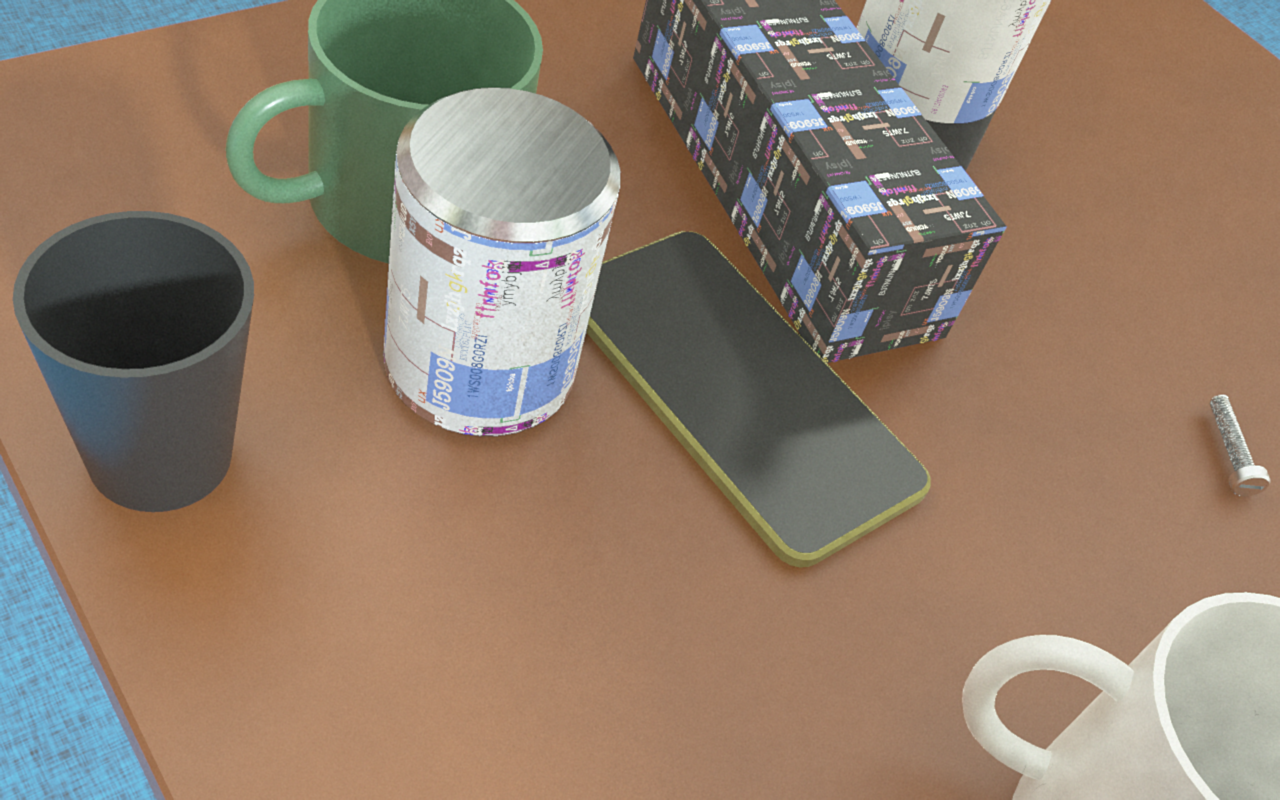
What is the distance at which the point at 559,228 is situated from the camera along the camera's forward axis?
42.3cm

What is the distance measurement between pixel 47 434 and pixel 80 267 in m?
0.074

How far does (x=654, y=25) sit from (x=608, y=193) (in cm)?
22.7

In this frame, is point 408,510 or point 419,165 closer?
point 419,165

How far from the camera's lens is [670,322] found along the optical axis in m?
0.545

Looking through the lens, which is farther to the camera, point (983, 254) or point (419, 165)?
point (983, 254)

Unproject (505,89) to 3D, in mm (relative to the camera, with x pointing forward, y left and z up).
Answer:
(458, 46, 106)

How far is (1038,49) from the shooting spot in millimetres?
741

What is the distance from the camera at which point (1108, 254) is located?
640 mm

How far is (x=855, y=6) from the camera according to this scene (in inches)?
28.88

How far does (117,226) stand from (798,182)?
261 millimetres

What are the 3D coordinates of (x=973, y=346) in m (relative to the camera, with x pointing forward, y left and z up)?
(0.582, -0.145, 0.023)

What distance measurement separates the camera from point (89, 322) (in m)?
0.440

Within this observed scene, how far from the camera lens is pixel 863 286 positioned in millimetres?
523

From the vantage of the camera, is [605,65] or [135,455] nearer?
[135,455]

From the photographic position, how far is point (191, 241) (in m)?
0.430

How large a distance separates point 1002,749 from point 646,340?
208 millimetres

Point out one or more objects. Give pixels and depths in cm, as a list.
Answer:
- mug [369,122]: 49.5 cm
- bolt [1238,451]: 55.7 cm
